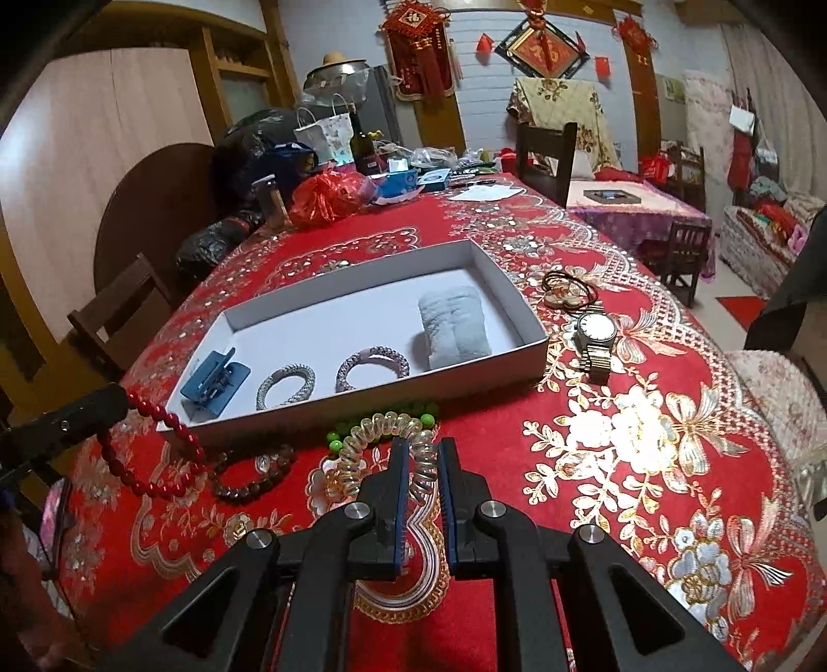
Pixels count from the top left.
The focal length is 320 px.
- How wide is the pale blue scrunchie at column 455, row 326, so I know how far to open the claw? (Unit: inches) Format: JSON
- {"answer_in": 1.8}
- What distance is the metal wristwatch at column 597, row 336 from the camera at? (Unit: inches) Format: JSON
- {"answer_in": 8.8}
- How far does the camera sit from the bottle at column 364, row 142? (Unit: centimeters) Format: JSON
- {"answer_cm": 83.6}
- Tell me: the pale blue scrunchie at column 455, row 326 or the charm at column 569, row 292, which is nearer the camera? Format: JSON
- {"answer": "pale blue scrunchie"}
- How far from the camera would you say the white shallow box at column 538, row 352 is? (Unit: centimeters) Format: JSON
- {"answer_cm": 20.5}
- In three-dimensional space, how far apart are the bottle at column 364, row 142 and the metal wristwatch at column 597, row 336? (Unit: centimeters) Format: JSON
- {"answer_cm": 98.3}
